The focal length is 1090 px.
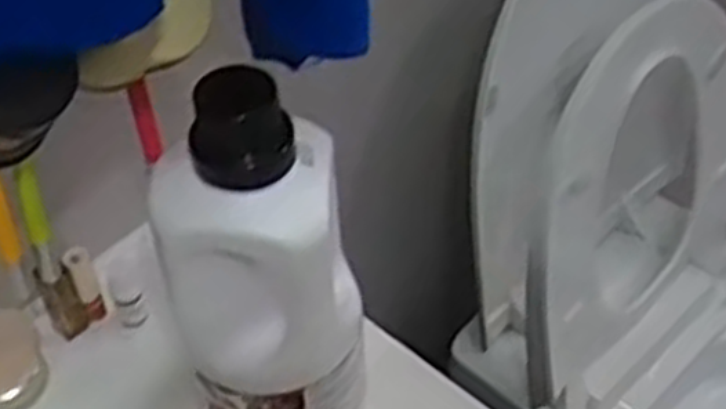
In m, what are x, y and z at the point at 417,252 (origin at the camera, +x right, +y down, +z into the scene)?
(0.067, 0.059, 1.362)

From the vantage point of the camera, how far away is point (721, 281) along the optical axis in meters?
1.447

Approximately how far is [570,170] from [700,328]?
34.2cm

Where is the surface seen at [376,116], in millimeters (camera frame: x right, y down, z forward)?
(15, -101, 1265)

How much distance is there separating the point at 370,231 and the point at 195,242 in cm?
76.7

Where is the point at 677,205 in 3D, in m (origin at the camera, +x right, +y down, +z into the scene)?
(0.399, 0.001, 1.420)

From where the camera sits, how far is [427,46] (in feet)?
3.834

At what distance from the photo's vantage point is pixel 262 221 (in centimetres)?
60.2

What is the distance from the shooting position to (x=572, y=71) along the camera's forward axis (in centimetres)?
109.4

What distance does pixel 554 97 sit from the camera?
3.677ft

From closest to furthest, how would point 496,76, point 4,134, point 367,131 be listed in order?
point 4,134 → point 496,76 → point 367,131

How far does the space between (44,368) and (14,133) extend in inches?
12.25

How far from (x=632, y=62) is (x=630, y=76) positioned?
0.022 meters

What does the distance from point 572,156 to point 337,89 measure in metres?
0.286

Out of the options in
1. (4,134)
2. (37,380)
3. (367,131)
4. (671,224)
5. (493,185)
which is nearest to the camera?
(4,134)

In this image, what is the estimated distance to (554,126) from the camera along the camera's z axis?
3.751ft

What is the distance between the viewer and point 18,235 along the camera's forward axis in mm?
662

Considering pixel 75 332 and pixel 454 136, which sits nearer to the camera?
pixel 75 332

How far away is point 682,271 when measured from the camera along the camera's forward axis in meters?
1.429

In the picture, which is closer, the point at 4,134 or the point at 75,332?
the point at 4,134

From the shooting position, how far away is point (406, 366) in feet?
2.587

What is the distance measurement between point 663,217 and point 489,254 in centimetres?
30.2

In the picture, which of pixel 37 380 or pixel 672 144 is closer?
pixel 37 380
